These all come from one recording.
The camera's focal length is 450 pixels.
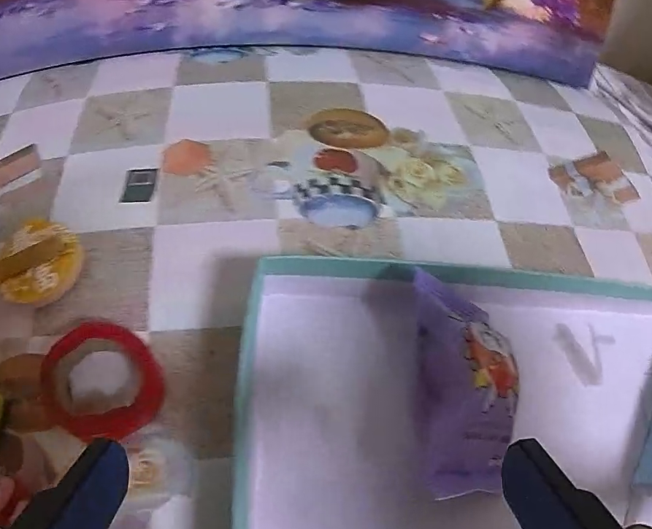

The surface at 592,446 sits 19.4 centimetres from the camera.
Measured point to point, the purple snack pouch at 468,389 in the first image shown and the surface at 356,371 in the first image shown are 5.7 centimetres apart.
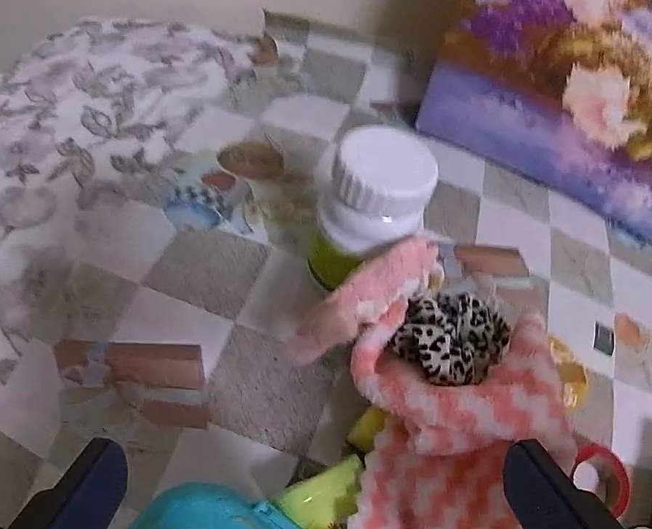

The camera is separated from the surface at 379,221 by 21.3 centimetres.
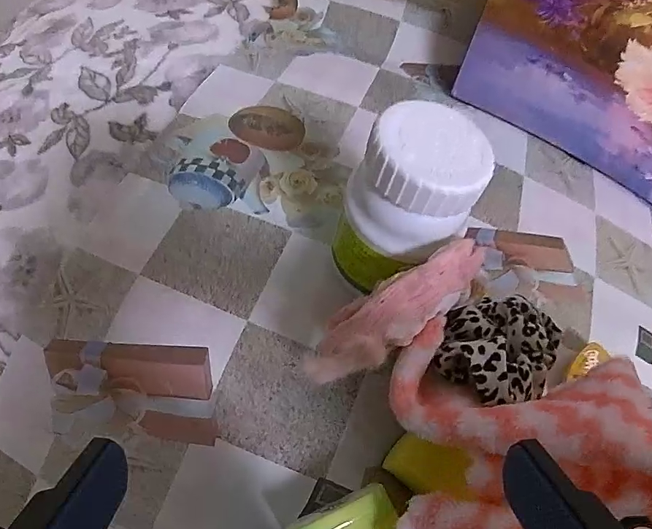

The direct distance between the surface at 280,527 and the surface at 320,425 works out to 5.4 centimetres.
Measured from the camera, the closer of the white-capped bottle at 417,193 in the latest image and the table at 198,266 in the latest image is the white-capped bottle.
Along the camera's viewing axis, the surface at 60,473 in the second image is 19.1 centimetres out.
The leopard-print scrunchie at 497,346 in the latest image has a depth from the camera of 17.3 centimetres.
